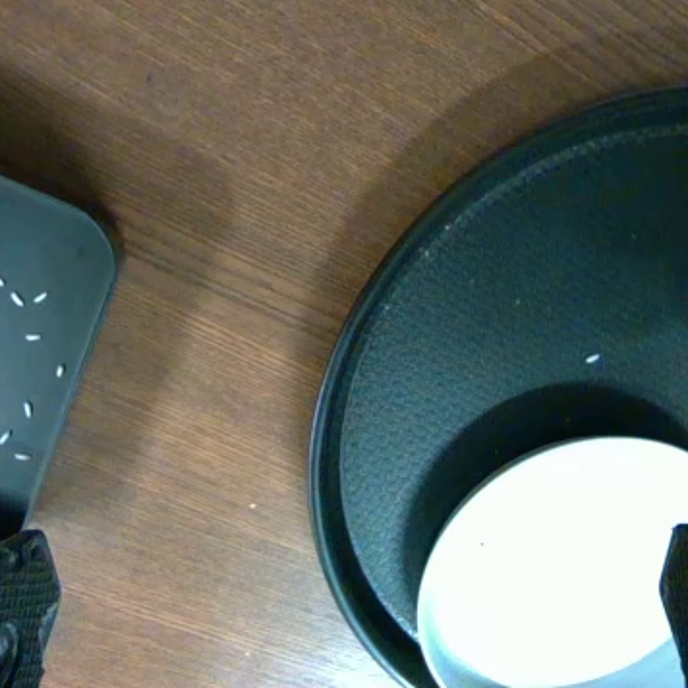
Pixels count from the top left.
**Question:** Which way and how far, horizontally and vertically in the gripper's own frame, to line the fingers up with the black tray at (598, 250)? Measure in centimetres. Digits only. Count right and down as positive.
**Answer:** 11.3, 2.2

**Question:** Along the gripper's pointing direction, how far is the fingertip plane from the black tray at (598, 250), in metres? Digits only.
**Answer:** 0.224

